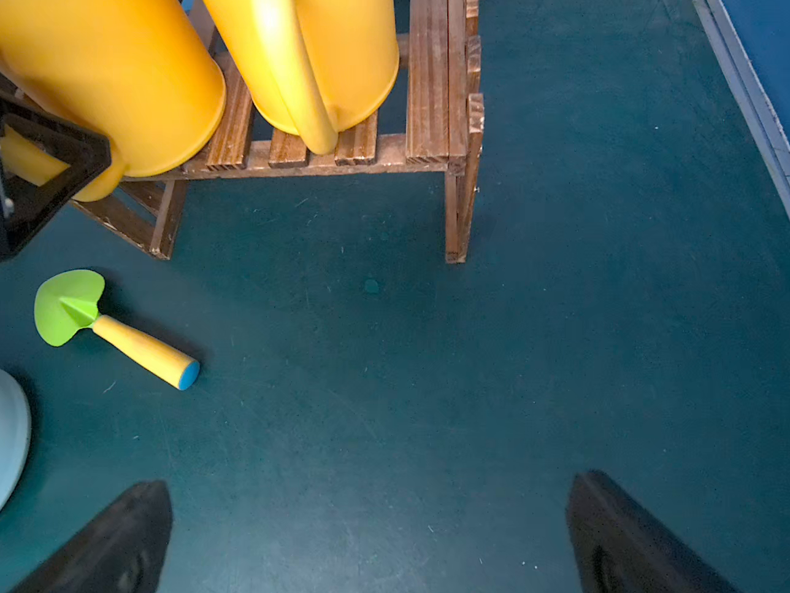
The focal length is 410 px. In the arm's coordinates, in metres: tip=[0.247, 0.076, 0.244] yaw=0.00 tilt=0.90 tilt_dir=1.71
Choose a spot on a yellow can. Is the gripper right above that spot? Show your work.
Yellow can: pixel (91, 35)
Spot straight below the gripper: (406, 488)
Gap right in the image ≈ -0.115 m
Gap up in the image ≈ 0.171 m
Image right, in the arm's axes = (cos(yaw), sin(yaw)) = (cos(0.00), sin(0.00)) = (1.000, 0.000)
Image up, in the arm's axes = (-sin(yaw), cos(yaw)) = (0.000, 1.000)
Move = gap right × image right + gap up × image up = -0.115 × (1.000, 0.000) + 0.171 × (0.000, 1.000) = (-0.115, 0.171) m
Target = tip + move = (0.247, 0.076) + (-0.115, 0.171) = (0.132, 0.247) m
Length of the move = √((-0.115)² + 0.171²) = 0.206 m
Lined up (within 0.02 m)? 0.206 ≥ 0.02, so no
